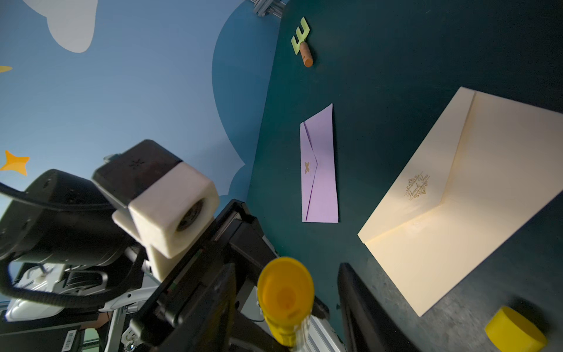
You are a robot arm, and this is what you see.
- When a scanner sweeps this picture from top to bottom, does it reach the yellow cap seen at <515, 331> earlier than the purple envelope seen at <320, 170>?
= no
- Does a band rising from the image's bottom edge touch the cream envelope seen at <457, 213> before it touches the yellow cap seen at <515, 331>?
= no
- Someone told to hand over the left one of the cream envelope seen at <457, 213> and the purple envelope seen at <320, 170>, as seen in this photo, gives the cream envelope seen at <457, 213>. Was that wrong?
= yes
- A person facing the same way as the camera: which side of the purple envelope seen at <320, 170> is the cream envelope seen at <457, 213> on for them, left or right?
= right
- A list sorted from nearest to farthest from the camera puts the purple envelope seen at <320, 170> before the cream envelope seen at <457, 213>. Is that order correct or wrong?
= wrong
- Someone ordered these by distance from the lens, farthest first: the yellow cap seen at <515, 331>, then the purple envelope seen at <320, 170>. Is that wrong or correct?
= wrong
